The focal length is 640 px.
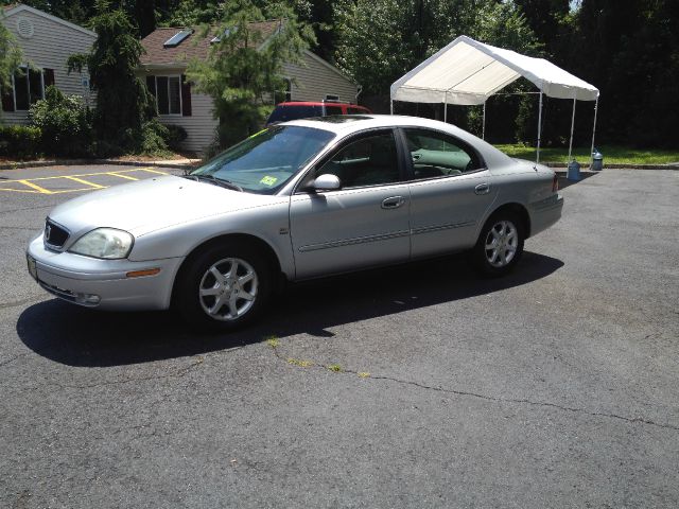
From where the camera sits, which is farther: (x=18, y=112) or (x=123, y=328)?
(x=18, y=112)

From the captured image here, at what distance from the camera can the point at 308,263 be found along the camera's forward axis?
193 inches

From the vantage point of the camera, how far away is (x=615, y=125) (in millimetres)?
25672

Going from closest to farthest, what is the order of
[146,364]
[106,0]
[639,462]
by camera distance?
1. [639,462]
2. [146,364]
3. [106,0]

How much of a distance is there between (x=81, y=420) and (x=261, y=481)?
113 cm

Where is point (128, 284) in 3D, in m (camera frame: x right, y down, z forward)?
(-1.37, 0.20, 4.16)

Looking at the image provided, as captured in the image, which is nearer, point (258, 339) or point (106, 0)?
point (258, 339)

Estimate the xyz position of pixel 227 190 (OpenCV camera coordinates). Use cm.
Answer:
(-85, -49, 484)

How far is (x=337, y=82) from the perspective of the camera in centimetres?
2803

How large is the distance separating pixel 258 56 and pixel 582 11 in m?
16.3

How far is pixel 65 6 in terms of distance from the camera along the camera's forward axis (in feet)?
148

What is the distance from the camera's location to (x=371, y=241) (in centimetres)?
519

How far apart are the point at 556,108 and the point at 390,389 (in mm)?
24258

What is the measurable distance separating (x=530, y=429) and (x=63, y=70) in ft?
78.4

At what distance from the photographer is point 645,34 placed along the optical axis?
80.1 ft

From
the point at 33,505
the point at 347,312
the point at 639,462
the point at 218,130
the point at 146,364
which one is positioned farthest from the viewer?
the point at 218,130

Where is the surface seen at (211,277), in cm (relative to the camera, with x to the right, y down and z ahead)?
(-90, 16, 448)

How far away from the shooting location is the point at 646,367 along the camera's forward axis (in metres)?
4.29

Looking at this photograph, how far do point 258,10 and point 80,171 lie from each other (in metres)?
6.54

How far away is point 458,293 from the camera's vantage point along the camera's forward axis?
5.81m

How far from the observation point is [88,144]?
2067 centimetres

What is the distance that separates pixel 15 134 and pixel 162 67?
673 cm

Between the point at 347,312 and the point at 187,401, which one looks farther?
the point at 347,312
